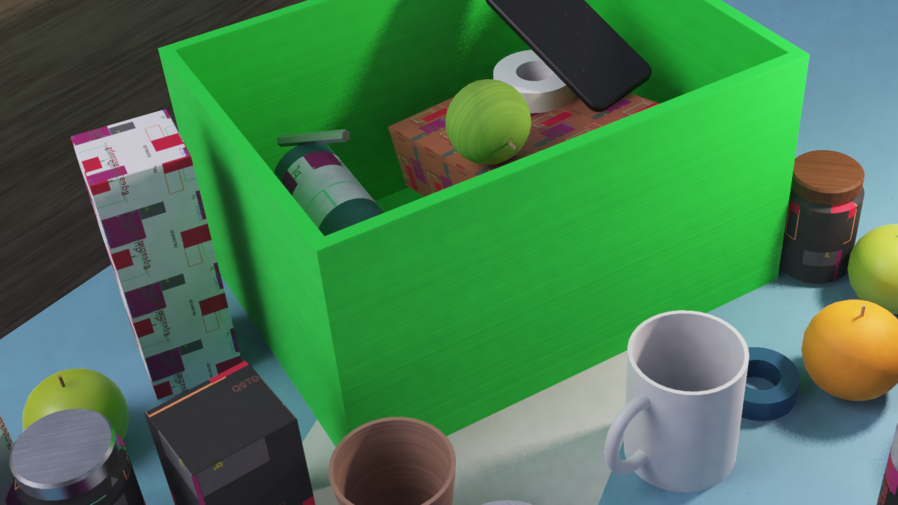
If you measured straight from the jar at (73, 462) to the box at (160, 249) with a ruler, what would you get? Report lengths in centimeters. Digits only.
20.1
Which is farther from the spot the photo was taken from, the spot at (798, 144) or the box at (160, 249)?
spot at (798, 144)
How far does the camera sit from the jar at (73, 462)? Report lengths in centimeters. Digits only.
74.2
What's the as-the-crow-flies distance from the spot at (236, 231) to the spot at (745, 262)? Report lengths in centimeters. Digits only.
41.2
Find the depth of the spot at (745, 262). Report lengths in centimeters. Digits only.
100.3
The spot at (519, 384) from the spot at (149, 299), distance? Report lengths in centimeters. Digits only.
28.7
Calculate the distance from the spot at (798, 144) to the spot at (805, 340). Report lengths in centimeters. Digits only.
32.3
